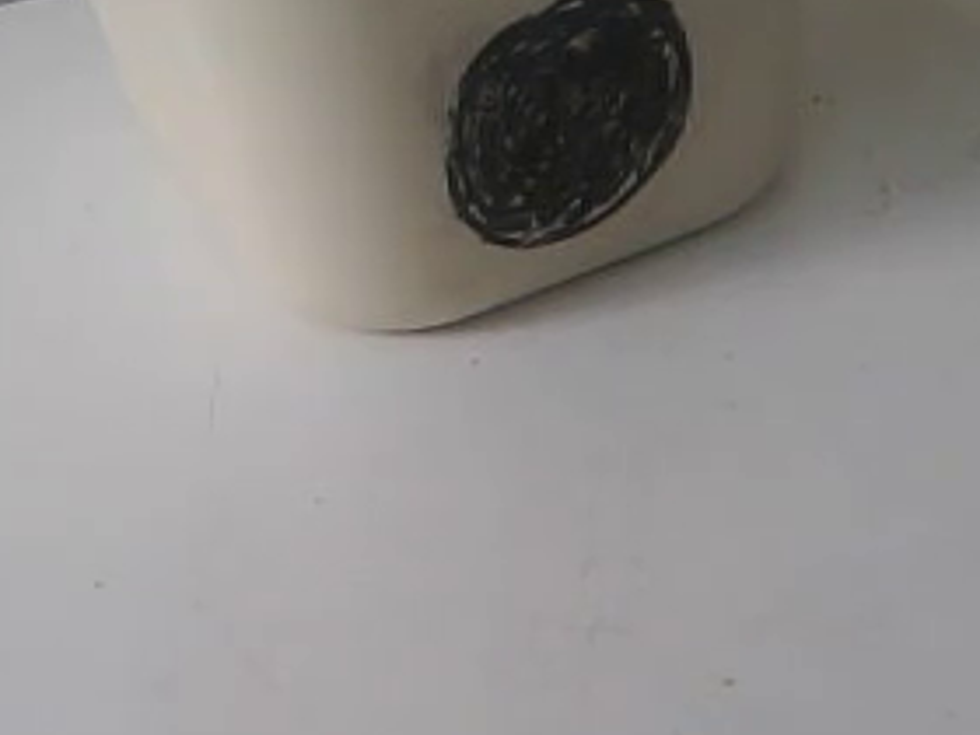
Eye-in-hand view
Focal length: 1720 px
Input: Please work out how wide the black scribbled circle near 568,110 is. Answer in a sentence.
Output: Side to side, the width of the black scribbled circle near 568,110 is about 6.8 cm.
Input: Estimate the distance from the camera to the circle bin near 453,12. Answer in a sentence.
Output: Seen from the camera, the circle bin near 453,12 lies at a depth of 39.1 cm.
